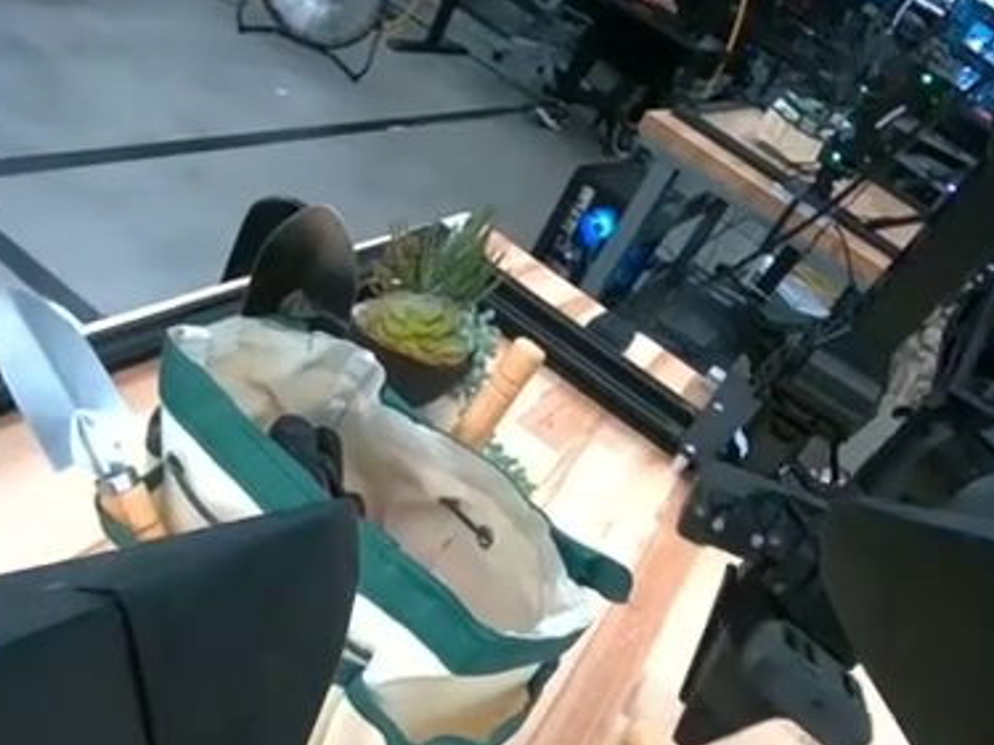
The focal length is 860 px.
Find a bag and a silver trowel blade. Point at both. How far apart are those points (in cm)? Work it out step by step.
Bag: at (451, 518), depth ≈ 37.8 cm
Silver trowel blade: at (56, 380), depth ≈ 32.1 cm
Gap in the image plane ≈ 15.6 cm
Depth gap = 37.8 − 32.1 = 5.7 cm
Straight-line distance = √(gap in the image plane² + depth gap²) = √(15.6² + 5.7²) = 16.6 cm
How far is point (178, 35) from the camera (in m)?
3.151
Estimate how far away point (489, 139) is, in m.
3.803
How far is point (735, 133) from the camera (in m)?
2.054
